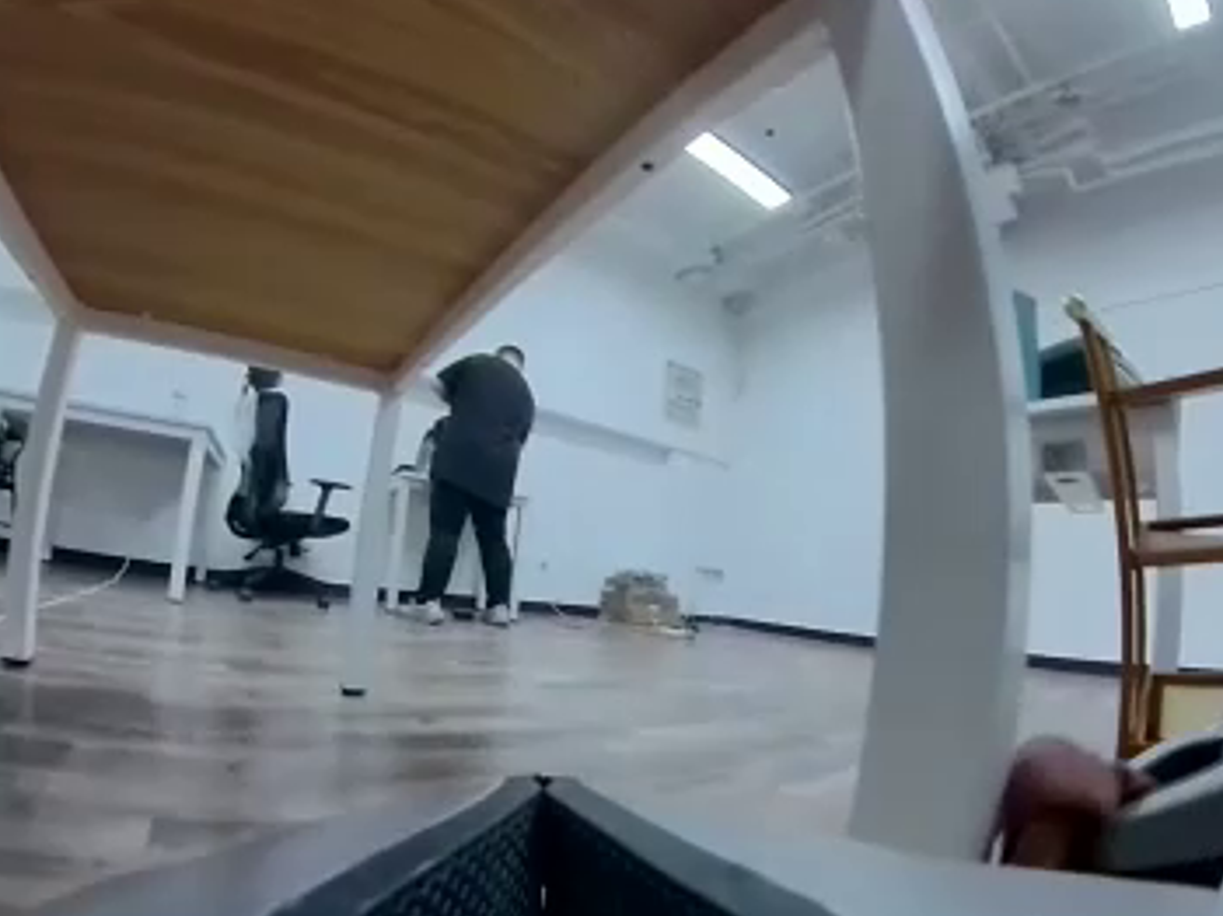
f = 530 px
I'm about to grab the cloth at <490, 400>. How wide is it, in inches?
around 18 inches

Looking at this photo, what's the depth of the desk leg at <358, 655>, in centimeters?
around 111 centimeters

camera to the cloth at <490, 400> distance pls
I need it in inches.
around 103 inches

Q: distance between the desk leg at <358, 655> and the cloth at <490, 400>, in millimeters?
around 1786 millimeters

